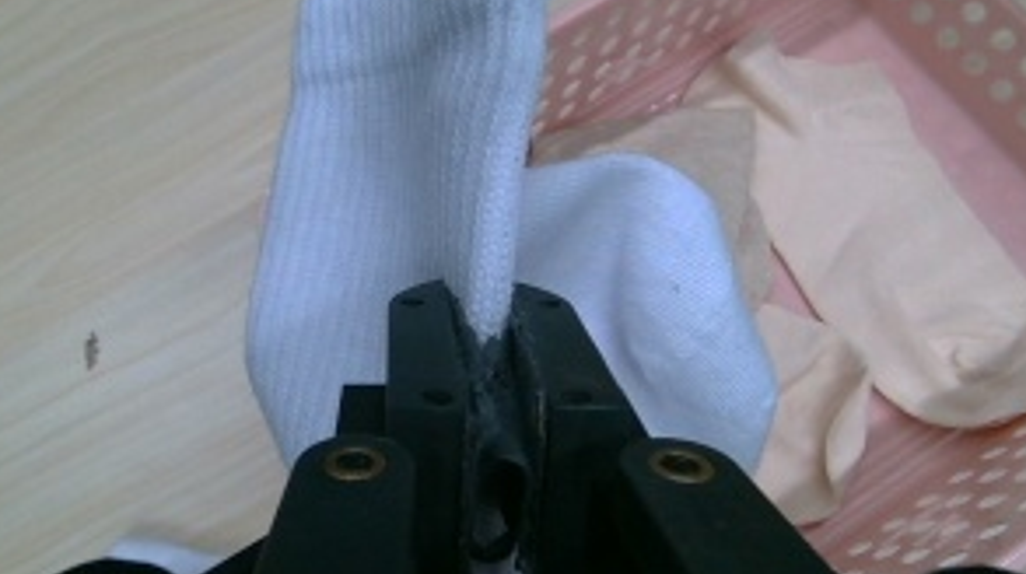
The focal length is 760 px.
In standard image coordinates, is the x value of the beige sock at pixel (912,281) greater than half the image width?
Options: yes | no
yes
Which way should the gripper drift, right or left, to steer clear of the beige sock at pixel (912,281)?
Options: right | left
left
